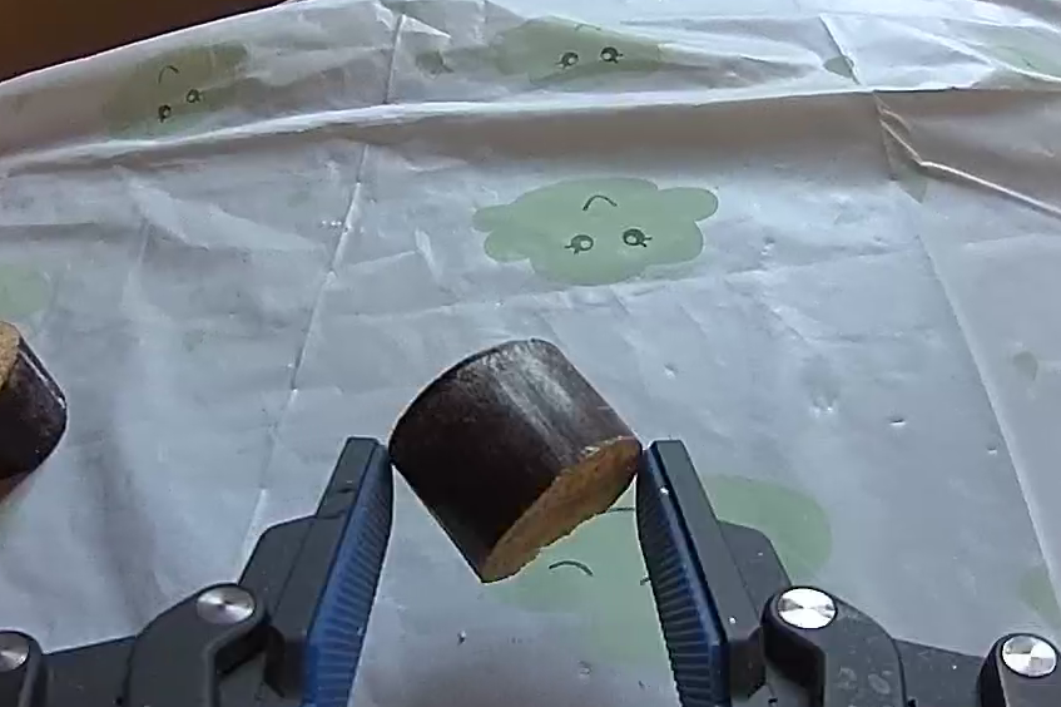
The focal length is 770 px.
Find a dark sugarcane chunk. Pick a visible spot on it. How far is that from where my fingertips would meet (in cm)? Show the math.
Where the fingertips would meet: pixel (517, 470), depth ≈ 12.9 cm
Dark sugarcane chunk: pixel (506, 461), depth ≈ 10.5 cm
Ahead = object depth - fingertip depth = 10.5 - 12.9 = -2.4 cm
Right of the fingertips ≈ -0.2 cm
Down from the fingertips ≈ -0.8 cm
Total distance = √(ahead² + right² + down²) = √((-2.4)² + (-0.2)² + (-0.8)²) = 2.5 cm
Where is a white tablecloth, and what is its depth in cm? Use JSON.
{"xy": [895, 336], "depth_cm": 17.2}
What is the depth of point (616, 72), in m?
0.262
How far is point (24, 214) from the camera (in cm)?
25.6
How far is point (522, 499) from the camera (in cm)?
10.3
